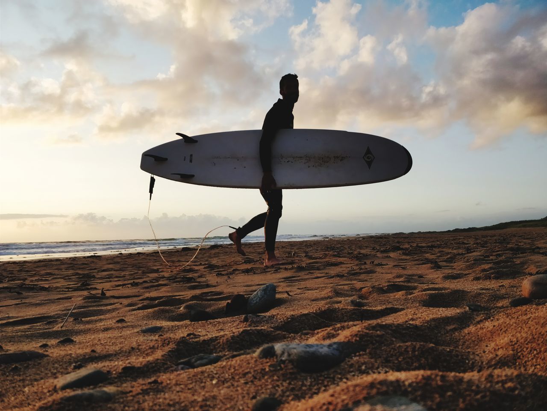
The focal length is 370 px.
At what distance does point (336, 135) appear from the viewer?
18.0 ft

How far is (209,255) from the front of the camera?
8625mm

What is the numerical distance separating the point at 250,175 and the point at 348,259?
72.7 inches

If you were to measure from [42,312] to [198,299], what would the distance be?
1.17 metres

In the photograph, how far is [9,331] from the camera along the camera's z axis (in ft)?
7.32

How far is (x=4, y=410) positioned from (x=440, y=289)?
2.42 m

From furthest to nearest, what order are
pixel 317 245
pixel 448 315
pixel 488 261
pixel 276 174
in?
pixel 317 245, pixel 276 174, pixel 488 261, pixel 448 315

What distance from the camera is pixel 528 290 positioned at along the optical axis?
80.0 inches

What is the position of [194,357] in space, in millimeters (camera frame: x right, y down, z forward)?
(-296, 570, 1396)

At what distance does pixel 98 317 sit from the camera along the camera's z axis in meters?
2.55

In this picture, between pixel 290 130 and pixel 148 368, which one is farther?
pixel 290 130

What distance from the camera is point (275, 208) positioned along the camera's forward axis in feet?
15.8

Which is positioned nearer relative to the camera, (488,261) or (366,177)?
(488,261)

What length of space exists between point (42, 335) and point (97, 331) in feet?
0.94

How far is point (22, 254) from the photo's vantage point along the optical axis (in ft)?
40.6

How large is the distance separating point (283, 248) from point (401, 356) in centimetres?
938

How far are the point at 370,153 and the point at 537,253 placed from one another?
7.95 feet

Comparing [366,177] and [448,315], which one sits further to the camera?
[366,177]

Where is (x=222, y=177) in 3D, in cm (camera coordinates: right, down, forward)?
(-73, -40, 536)

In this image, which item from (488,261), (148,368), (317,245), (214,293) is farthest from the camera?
(317,245)

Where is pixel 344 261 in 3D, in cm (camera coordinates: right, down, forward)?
(96, 76, 504)

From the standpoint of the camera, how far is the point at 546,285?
1.96m

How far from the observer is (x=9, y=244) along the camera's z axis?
58.6 feet
